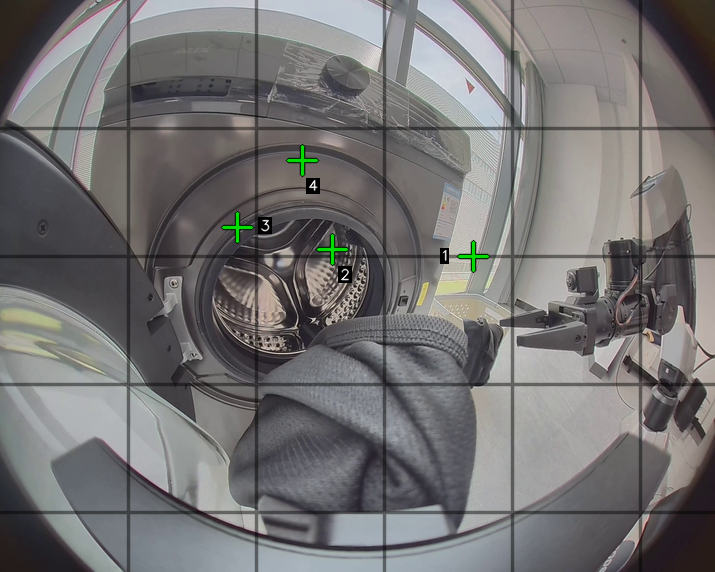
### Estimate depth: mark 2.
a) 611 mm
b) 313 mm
a

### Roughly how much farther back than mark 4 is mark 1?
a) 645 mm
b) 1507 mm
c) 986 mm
b

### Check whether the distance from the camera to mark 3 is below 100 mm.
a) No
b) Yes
a

